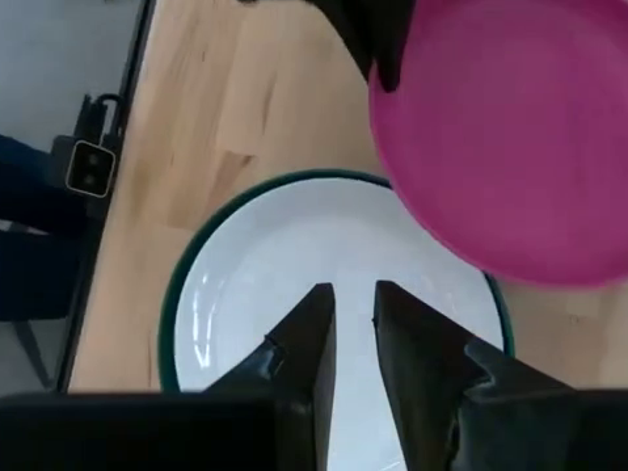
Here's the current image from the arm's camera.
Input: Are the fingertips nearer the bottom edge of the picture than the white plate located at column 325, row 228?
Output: Yes.
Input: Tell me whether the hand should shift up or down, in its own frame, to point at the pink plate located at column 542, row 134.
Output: Go up.
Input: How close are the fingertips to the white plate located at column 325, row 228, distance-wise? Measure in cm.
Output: Close to 22.6 centimeters.
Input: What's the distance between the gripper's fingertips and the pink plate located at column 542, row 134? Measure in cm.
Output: It measures 20.4 centimeters.
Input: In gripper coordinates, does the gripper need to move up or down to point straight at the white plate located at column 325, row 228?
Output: It's down.
